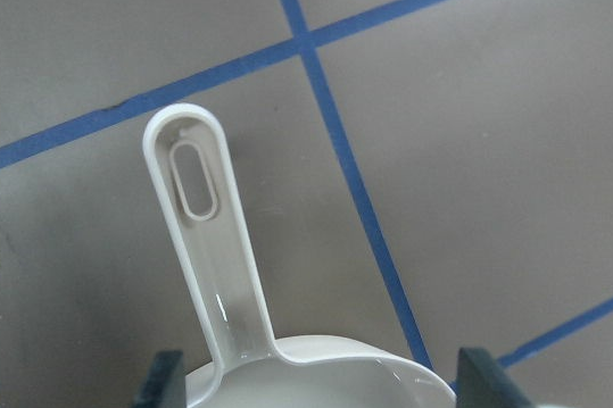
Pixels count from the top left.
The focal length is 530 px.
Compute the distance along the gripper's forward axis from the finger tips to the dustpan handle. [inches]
5.8 inches.

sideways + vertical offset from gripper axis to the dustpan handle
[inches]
Go 2.8 inches to the left and 2.3 inches up.

